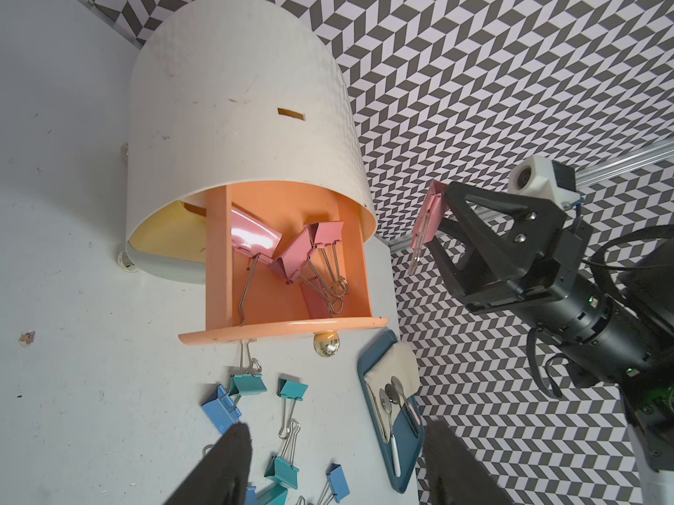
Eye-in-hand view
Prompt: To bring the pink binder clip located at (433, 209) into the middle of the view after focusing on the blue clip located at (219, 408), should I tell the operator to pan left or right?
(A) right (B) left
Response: A

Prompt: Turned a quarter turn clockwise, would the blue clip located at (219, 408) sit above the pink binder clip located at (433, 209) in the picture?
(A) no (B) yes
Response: B

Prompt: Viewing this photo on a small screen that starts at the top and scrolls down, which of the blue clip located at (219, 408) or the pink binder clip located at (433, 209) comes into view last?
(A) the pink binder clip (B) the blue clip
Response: B

